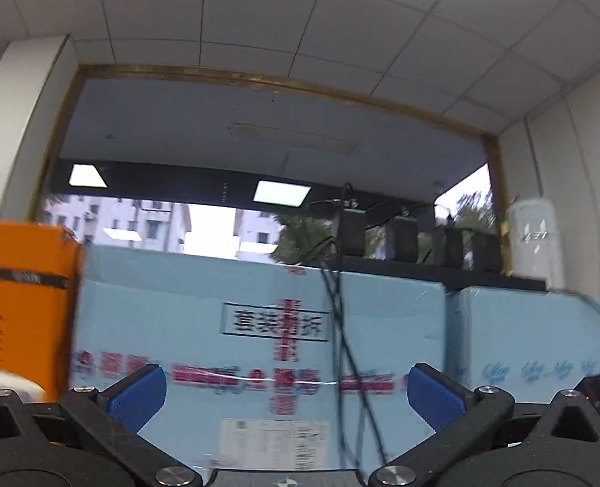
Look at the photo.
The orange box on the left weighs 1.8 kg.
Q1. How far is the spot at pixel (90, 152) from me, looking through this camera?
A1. 11.2 feet

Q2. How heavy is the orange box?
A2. The orange box weighs 1.8 kg.

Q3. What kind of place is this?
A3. Indoors, by a large window

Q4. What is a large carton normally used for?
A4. It is used for packing, storing or shipping goods.

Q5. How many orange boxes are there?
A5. One

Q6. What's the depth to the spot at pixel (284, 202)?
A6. 13.5 feet

